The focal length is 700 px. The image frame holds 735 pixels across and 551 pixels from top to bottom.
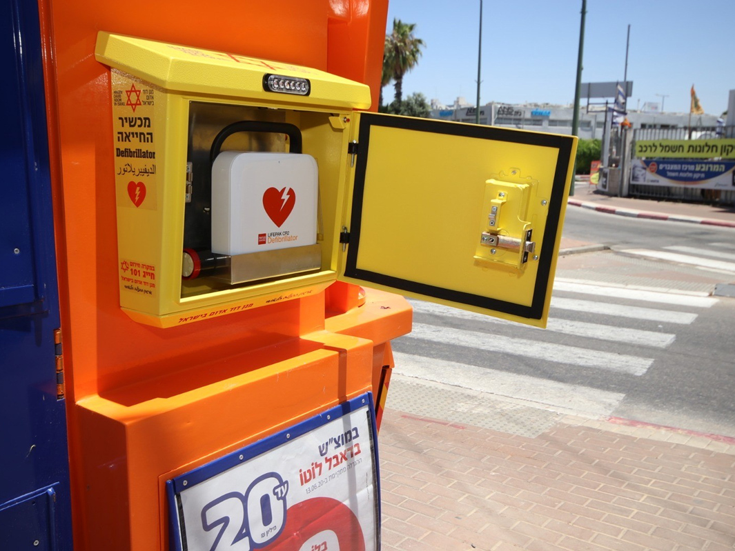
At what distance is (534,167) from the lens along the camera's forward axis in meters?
2.35

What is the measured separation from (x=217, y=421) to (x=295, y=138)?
44.1 inches

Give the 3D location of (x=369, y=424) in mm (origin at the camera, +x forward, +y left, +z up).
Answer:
(2919, -9, -622)

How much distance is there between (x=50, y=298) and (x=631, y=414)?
5.34m

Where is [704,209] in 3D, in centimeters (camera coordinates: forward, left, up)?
(2321, -1133, 220)

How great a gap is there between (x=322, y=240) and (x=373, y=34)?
980 millimetres

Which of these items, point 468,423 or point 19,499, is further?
point 468,423

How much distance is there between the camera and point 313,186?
8.54 feet

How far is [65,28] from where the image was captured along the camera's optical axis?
1.89m

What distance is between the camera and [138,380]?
2.24 metres

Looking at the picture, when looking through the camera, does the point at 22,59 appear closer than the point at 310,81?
Yes

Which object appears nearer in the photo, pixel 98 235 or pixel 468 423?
pixel 98 235

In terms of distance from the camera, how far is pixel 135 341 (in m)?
2.22

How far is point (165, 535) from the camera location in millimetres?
2131

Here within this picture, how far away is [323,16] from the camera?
2.68m

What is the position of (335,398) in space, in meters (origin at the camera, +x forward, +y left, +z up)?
(2.76, 0.12, -0.49)

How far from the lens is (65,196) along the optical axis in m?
1.94

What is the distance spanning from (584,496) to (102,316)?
3473mm

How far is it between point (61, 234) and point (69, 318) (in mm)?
238

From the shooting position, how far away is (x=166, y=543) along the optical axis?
214 cm

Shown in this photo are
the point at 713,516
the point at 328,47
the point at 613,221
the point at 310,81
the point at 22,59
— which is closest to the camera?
the point at 22,59

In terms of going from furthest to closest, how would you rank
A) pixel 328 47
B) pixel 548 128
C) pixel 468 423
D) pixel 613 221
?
1. pixel 548 128
2. pixel 613 221
3. pixel 468 423
4. pixel 328 47

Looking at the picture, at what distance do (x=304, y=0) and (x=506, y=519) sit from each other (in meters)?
3.09
